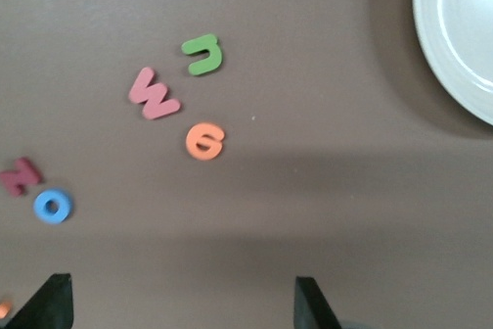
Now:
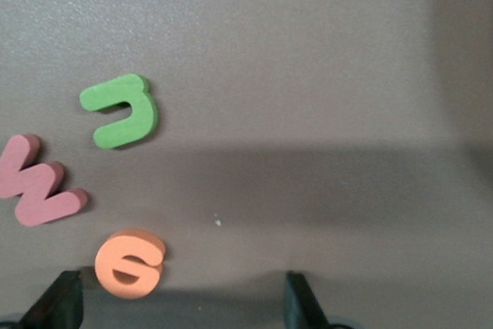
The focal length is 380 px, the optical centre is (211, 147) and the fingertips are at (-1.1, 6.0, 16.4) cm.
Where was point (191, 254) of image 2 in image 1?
[238, 136]
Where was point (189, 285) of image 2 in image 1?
[238, 152]
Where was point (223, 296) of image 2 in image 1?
[256, 159]
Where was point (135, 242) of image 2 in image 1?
[209, 127]
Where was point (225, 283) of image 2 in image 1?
[257, 151]
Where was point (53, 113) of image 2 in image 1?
[164, 55]
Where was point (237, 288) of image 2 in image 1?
[264, 154]
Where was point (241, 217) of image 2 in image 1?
[266, 115]
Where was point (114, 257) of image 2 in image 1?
[197, 135]
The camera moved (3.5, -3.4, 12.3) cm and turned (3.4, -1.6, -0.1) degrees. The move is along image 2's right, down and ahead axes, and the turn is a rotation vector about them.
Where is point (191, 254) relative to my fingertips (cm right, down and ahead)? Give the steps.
Match in image 1: (238, 136)
Lens distortion: small
With the camera's turn undone = (238, 136) rotated by (-3.4, 1.6, 0.1) degrees = (249, 159)
Parallax in y = 159 - 254 = -95 px
Pixels from centre = 159 - 147 = 12 px
Depth = (focal length × move down - pixels from centre × move ahead) / parallax = (380 × (-3.4) - 12 × 12.3) / (-95) = (-1292 - 147.6) / (-95) = -1439.6 / (-95) = 15.2 cm
Right of the camera = (x - centre x) × depth / focal length = (191 - 211) × 15.2 / 380 = -0.8 cm
Down from the camera = (y - centre y) × depth / focal length = (254 - 147) × 15.2 / 380 = 4.3 cm
Offset = (right, down, depth) - fingertips = (-0.8, 4.3, 15.2) - (-1.1, 6.0, 16.4) = (0.3, -1.7, -1.2) cm
Is that point where the fingertips would close? no
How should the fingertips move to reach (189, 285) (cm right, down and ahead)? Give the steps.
Match in image 1: (238, 152)
Lens distortion: small
With the camera's turn undone = (238, 152) rotated by (-3.4, 1.6, 0.1) degrees = (249, 175)
Parallax in y = 175 - 285 = -110 px
Pixels from centre = 175 - 147 = 28 px
Depth = (focal length × move down - pixels from centre × move ahead) / parallax = (380 × (-3.4) - 28 × 12.3) / (-110) = (-1292 - 344.4) / (-110) = -1636.4 / (-110) = 14.9 cm
Right of the camera = (x - centre x) × depth / focal length = (189 - 211) × 14.9 / 380 = -0.9 cm
Down from the camera = (y - centre y) × depth / focal length = (285 - 147) × 14.9 / 380 = 5.4 cm
Offset = (right, down, depth) - fingertips = (-0.9, 5.4, 14.9) - (-1.1, 6.0, 16.4) = (0.2, -0.6, -1.5) cm
Is that point where the fingertips would close? yes
